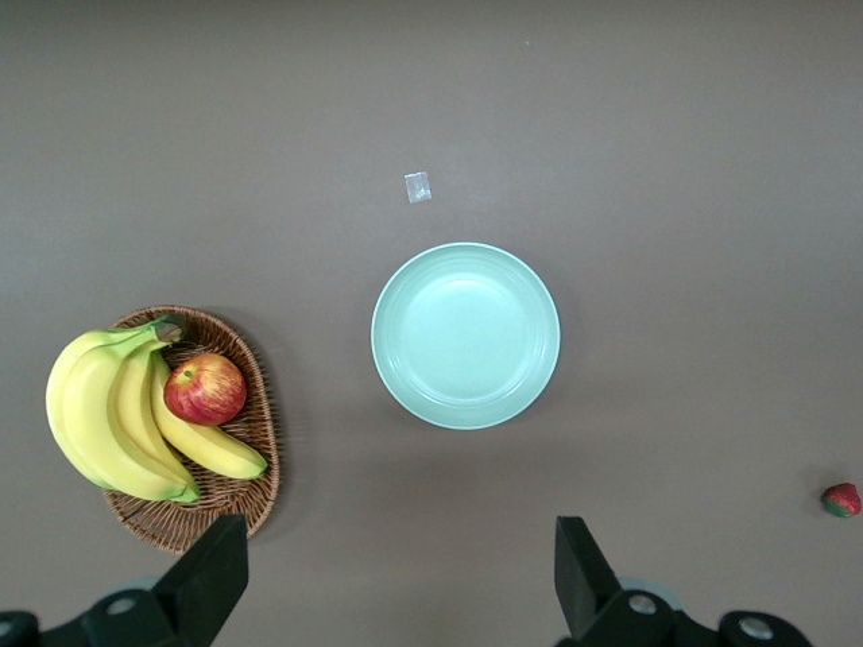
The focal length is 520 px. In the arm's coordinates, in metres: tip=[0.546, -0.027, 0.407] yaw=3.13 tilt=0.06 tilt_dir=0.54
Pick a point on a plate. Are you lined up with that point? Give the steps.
Plate: at (465, 326)
Spot straight below the gripper: (446, 341)
Offset right in the image ≈ 0.021 m
Offset up in the image ≈ 0.015 m
Image right, in the arm's axes = (cos(yaw), sin(yaw)) = (cos(3.13), sin(3.13)) = (-1.000, 0.012)
Image up, in the arm's axes = (-sin(yaw), cos(yaw)) = (-0.012, -1.000)
Move = offset right × image right + offset up × image up = 0.021 × (-1.000, 0.012) + 0.015 × (-0.012, -1.000) = (-0.021, -0.015) m
Goal = tip + move = (0.546, -0.027) + (-0.021, -0.015) = (0.525, -0.042) m
Length of the move = √((-0.021)² + (-0.015)²) = 0.026 m
Lined up (within 0.02 m)? 0.026 ≥ 0.02, so no
